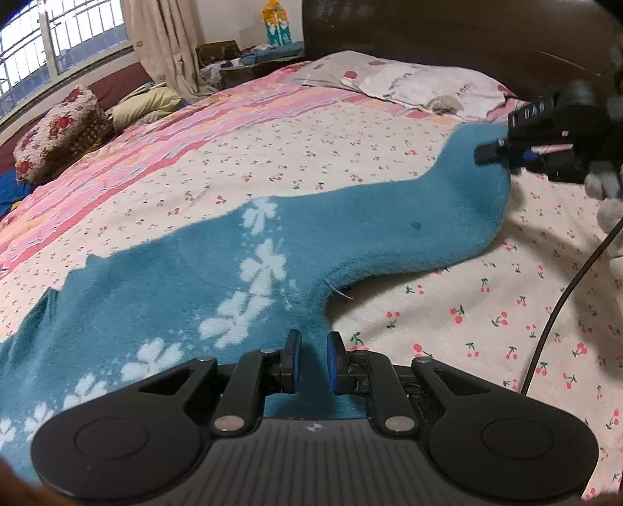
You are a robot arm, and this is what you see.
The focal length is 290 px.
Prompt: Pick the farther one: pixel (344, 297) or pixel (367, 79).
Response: pixel (367, 79)

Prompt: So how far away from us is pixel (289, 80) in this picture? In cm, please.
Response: roughly 84.2cm

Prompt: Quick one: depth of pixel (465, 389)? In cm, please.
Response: roughly 7.4cm

